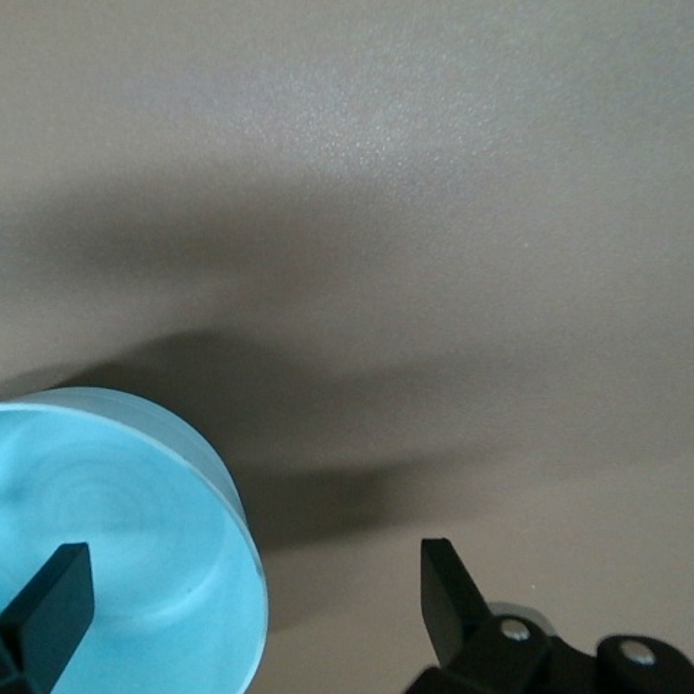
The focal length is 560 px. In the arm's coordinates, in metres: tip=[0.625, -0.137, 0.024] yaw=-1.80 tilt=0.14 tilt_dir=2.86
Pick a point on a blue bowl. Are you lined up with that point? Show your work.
Blue bowl: at (2, 521)
Spot straight below the gripper: (262, 500)
Gap right in the picture ~ -0.090 m
Gap up in the picture ~ -0.007 m
Picture right, in the arm's axes = (cos(yaw), sin(yaw)) = (cos(-1.80), sin(-1.80)) = (-0.227, -0.974)
Picture up, in the arm's axes = (-sin(yaw), cos(yaw)) = (0.974, -0.227)
Move = gap right * picture right + gap up * picture up = -0.090 * (-0.227, -0.974) + (-0.007) * (0.974, -0.227) = (0.014, 0.089) m
Goal = tip + move = (0.625, -0.137) + (0.014, 0.089) = (0.639, -0.048) m
Distance to move = sqrt(0.014**2 + 0.089**2) = 0.090 m
Lined up (within 0.02 m)? 0.090 >= 0.02, so no
